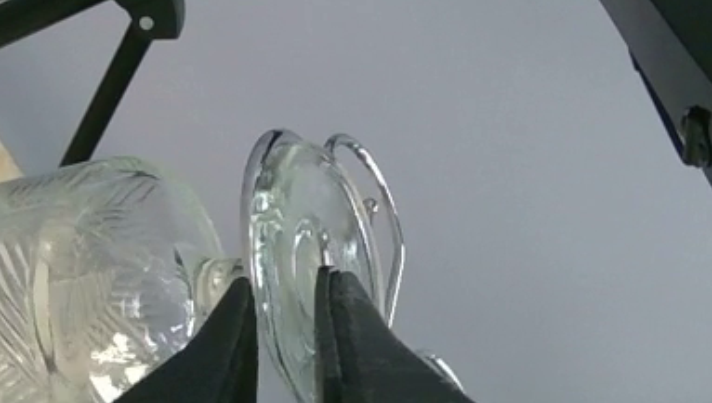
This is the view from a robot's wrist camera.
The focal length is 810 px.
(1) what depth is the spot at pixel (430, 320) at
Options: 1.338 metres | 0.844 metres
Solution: 0.844 metres
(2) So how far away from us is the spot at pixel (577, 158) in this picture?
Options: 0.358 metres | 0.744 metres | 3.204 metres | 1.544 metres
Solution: 0.744 metres
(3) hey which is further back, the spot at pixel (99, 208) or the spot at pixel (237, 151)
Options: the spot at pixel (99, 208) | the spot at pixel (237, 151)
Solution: the spot at pixel (237, 151)
